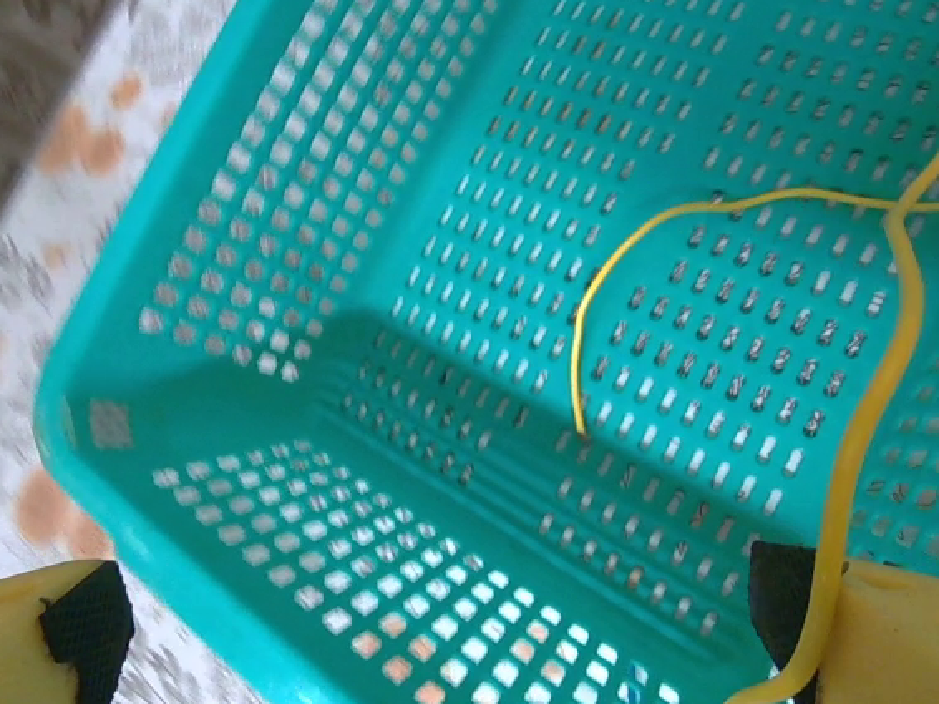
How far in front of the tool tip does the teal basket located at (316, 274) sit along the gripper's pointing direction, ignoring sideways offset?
Looks like 0.187 meters.
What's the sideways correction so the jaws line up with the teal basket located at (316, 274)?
0.050 meters to the left or so.
